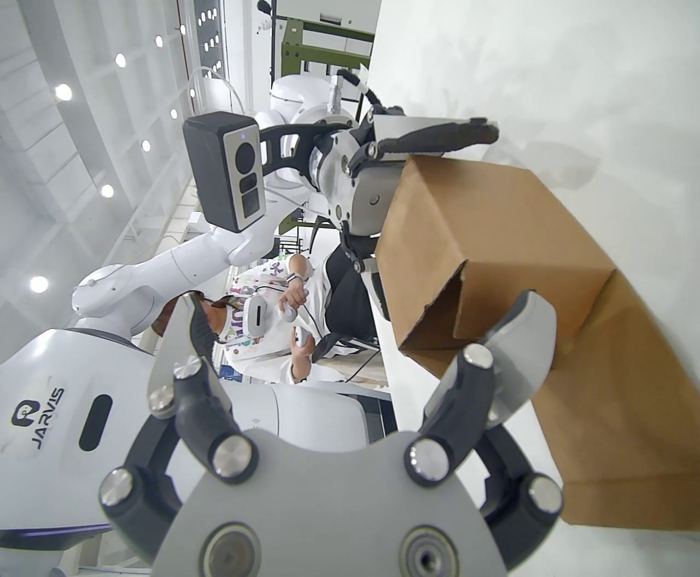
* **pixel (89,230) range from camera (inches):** 160.7
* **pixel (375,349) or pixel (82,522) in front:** pixel (82,522)
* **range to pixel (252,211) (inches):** 7.6
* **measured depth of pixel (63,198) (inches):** 143.4
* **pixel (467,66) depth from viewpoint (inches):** 8.1
